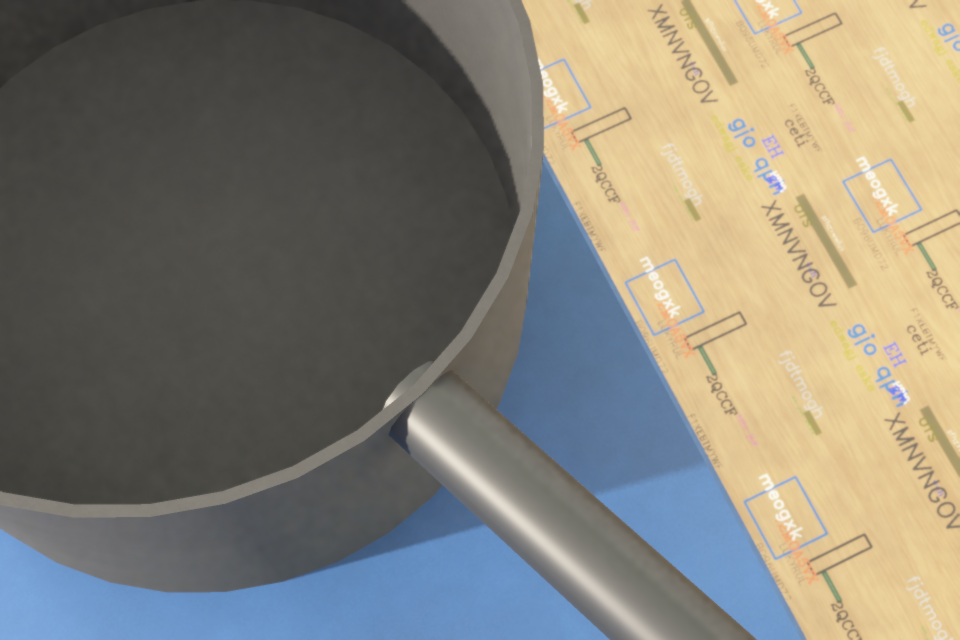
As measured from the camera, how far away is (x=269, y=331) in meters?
0.53

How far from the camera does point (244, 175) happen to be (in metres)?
0.55

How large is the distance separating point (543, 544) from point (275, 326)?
0.17 metres

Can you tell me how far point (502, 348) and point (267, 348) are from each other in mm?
91

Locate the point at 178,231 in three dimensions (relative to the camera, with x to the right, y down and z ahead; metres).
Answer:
(-0.093, -0.027, 0.544)

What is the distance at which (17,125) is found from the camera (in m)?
0.56

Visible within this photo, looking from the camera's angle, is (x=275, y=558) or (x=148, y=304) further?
(x=148, y=304)

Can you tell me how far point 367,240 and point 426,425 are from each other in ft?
0.47

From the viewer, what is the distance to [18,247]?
1.783ft

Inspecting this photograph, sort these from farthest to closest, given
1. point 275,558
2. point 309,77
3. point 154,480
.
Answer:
point 309,77, point 154,480, point 275,558

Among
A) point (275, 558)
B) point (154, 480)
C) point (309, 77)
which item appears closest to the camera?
point (275, 558)

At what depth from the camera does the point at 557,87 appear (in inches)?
49.90

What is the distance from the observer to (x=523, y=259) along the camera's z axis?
0.44 meters

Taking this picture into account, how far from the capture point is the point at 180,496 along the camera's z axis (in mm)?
518

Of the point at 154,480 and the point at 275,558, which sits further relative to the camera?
the point at 154,480

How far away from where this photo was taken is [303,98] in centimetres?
55.8

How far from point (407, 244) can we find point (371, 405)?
0.05 m

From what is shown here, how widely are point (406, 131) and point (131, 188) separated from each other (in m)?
0.09

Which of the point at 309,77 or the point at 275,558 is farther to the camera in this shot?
the point at 309,77

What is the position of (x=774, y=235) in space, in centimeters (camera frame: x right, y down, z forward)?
(20.4, -5.9, 122.9)

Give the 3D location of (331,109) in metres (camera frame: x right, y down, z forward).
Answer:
(-0.047, -0.066, 0.557)

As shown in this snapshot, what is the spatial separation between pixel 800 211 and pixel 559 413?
2.430 ft

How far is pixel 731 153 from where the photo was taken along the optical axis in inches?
49.17
